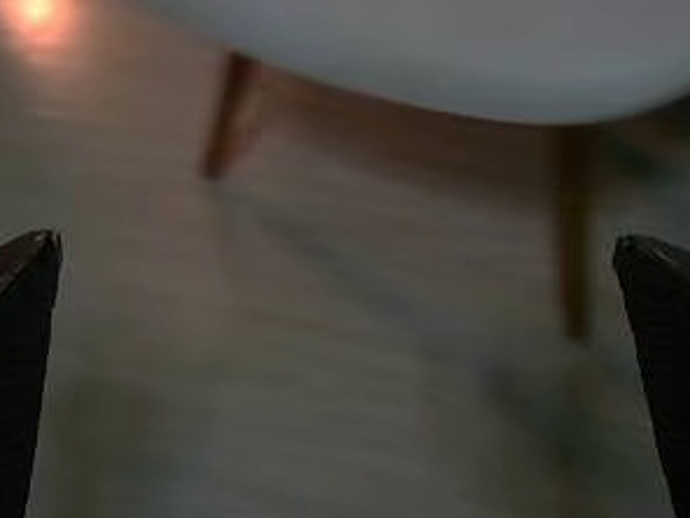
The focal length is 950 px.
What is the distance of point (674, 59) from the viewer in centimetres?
40.4

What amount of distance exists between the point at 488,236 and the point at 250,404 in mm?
250

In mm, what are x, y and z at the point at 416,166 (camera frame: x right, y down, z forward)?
(65, -85, 882)

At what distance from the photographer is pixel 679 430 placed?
0.103m

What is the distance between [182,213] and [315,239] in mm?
133

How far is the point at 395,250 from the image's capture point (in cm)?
84.7

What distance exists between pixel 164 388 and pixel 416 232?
0.850ft

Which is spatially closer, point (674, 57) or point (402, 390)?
point (674, 57)

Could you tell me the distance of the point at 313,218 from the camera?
87.3cm

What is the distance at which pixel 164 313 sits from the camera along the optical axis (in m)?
0.861

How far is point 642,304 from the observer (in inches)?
4.38

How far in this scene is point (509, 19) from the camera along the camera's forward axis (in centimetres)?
43.5

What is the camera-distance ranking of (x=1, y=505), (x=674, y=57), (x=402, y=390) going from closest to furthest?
(x=1, y=505) < (x=674, y=57) < (x=402, y=390)

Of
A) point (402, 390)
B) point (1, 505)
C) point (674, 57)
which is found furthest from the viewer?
point (402, 390)

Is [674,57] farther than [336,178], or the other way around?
[336,178]

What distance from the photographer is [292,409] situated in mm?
826

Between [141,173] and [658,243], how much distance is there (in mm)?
845

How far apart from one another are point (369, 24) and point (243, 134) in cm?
47.8

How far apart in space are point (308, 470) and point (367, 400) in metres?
0.074

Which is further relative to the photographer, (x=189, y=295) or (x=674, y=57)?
(x=189, y=295)

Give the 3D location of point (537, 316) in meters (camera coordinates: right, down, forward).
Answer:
(0.158, 0.046, 0.821)

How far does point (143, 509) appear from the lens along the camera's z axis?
2.687 feet

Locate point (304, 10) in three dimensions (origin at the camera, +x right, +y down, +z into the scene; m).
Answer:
(-0.020, -0.123, 0.464)
